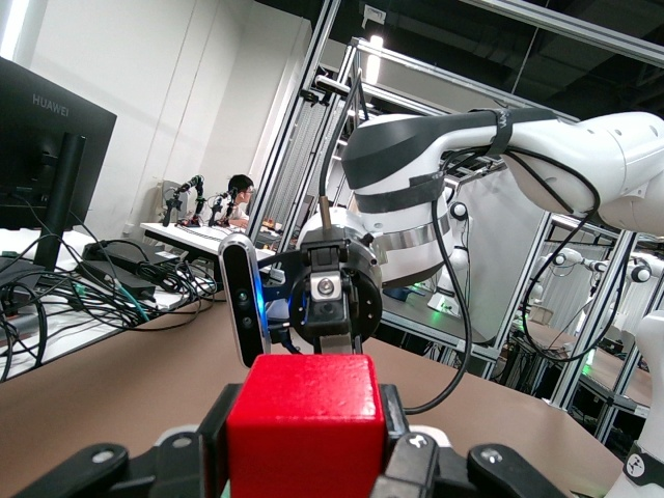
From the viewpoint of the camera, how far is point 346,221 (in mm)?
401

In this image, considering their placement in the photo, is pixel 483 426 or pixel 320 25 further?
pixel 320 25

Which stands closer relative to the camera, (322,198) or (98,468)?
(98,468)

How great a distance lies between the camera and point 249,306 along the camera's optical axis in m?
0.316

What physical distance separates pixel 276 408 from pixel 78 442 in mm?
478

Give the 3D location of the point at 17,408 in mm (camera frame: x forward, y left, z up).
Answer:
(493, 393, -191)

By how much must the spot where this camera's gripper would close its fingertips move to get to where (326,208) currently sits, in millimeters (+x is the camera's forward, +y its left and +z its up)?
(218, -2, 105)

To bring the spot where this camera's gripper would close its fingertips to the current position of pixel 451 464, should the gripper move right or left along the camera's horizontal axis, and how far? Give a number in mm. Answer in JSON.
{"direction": "right", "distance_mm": 43}

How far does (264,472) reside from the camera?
0.418 feet

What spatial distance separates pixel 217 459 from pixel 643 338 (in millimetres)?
925

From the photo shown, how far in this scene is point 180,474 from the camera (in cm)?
9.6

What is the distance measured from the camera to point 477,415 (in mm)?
1021

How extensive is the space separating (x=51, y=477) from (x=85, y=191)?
118.6 cm

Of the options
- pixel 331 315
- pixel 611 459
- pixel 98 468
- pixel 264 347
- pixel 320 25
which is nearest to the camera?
pixel 98 468

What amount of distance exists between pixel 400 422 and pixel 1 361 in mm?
671

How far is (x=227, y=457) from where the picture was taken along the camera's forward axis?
0.421ft

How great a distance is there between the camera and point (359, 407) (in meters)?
0.132

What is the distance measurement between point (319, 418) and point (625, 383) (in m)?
2.714

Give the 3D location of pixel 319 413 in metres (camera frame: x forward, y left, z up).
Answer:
(0.129, 0.005, -0.052)

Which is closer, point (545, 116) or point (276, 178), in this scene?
point (545, 116)

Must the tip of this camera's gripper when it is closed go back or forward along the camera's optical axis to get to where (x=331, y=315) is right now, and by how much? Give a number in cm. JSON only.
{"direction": "forward", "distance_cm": 12.6}

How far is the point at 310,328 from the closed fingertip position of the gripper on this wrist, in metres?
0.124

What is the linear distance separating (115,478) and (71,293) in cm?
87.1

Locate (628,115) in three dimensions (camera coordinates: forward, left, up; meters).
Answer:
(0.480, -0.353, 0.166)

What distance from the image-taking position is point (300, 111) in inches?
56.93

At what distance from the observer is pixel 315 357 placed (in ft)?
0.542

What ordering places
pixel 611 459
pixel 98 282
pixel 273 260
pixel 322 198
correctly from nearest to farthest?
pixel 273 260, pixel 322 198, pixel 98 282, pixel 611 459
